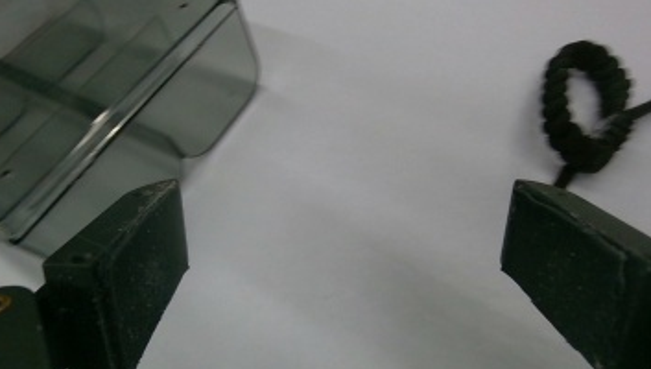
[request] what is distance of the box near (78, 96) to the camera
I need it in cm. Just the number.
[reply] 18.7
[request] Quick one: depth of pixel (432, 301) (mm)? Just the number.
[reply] 137
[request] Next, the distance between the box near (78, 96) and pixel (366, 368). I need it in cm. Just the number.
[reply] 17.4
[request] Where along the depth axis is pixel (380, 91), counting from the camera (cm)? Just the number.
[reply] 19.1
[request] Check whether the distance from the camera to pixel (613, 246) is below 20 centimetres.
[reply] yes
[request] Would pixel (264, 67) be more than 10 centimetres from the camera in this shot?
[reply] yes
